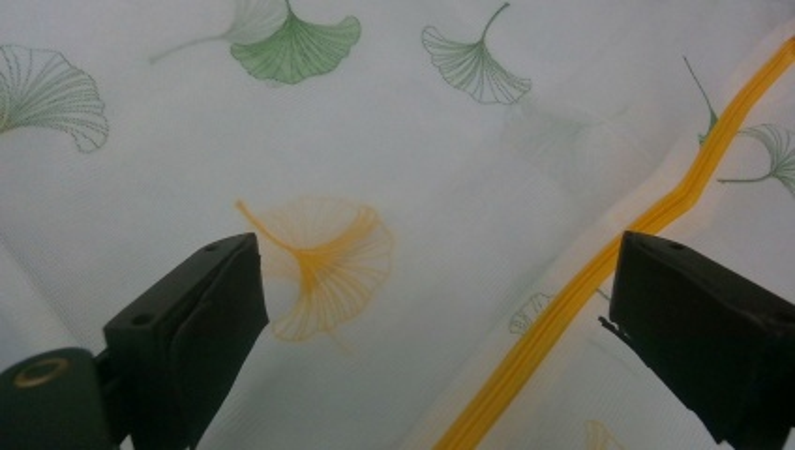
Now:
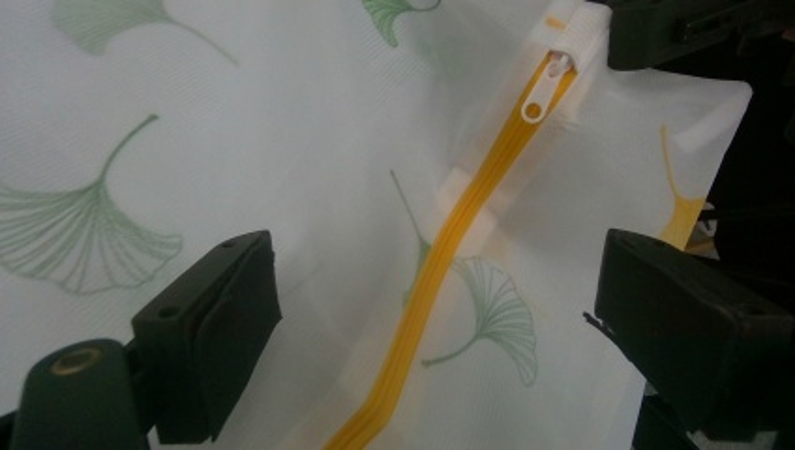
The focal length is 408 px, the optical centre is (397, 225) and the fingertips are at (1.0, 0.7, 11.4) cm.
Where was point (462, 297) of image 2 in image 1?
[756, 148]
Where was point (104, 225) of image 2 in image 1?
[488, 66]
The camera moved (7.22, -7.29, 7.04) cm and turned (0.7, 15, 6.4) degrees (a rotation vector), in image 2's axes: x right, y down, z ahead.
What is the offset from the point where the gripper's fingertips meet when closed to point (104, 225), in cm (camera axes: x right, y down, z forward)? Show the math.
Same point in image 1: (488, 66)
Lens distortion: small
Corrected for the turn = (488, 66) rotated by (-0.7, -15, -6.4) degrees = (362, 71)
Shift in x = 362 − 104 = 258 px
Pixels from centre = 362 − 397 = -35 px
Depth = (focal length × move right − pixels from centre × move ahead) / shift = (408 × 7.22 − (-35) × 7.04) / 258 = (2945.76 − (-246.4)) / 258 = 3192.16 / 258 = 12.4 cm
Right of the camera = (x − centre x) × depth / focal length = (104 − 397) × 12.4 / 408 = -8.9 cm
Down from the camera = (y − centre y) × depth / focal length = (225 − 225) × 12.4 / 408 = 0.0 cm
From the fingertips = (right, down, depth) − fingertips = (-8.9, 0.0, 12.4) − (1.0, 0.7, 11.4) = (-9.9, -0.7, 1.0) cm
Between the fingers? no
